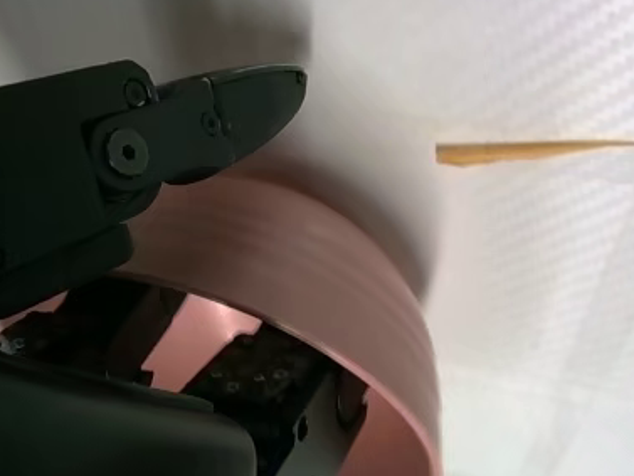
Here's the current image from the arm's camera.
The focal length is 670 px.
Say the depth of the surface at 609,177. about 15.0 centimetres
Estimate the distance from the camera to the surface at 280,76. about 11.6 centimetres
Find the distance between the surface at 236,17 and the camera. about 14.9 centimetres
What distance separates the surface at 564,167 from the camera? about 15.1 centimetres
camera to the surface at 633,254 distance pls about 16.6 centimetres
What's the camera's distance to the surface at 454,118? about 15.0 centimetres
